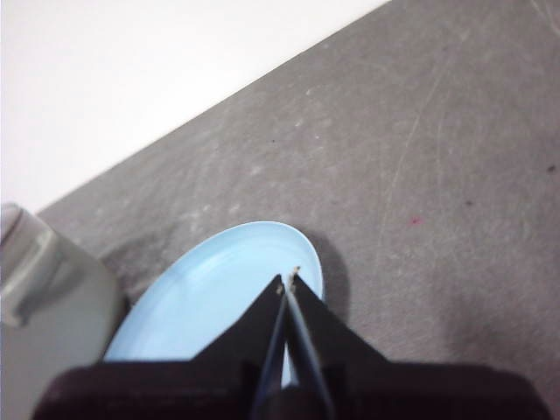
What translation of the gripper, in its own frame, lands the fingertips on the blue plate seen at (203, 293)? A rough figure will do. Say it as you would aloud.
Seven centimetres to the left, then twelve centimetres down, then eighteen centimetres forward.

